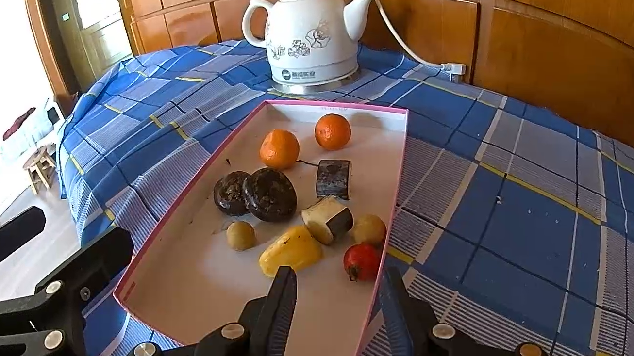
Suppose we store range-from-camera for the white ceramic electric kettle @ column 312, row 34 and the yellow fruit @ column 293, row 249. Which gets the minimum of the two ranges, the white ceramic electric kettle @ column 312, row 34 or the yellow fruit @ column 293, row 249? the yellow fruit
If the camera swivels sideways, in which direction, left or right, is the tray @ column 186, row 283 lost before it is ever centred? right
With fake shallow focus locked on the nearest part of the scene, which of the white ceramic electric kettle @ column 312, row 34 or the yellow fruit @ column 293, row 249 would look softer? the white ceramic electric kettle
